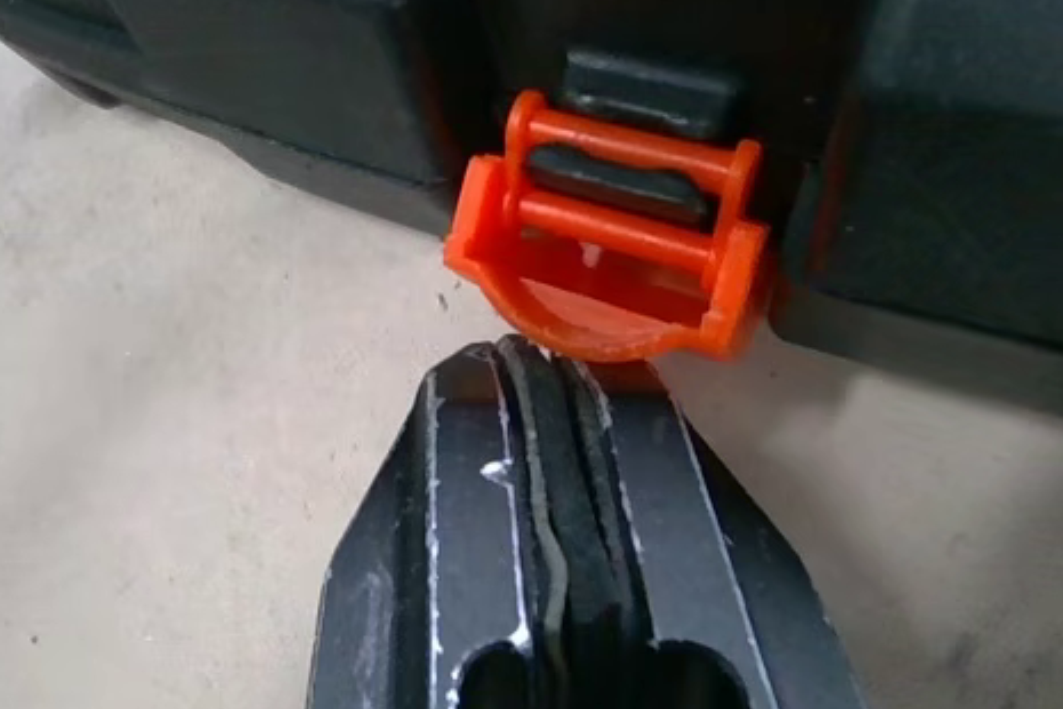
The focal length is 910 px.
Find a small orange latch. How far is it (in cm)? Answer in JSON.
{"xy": [609, 243], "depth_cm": 7.6}
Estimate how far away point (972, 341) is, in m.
0.077
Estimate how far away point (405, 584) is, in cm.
6.2
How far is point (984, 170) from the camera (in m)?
0.061
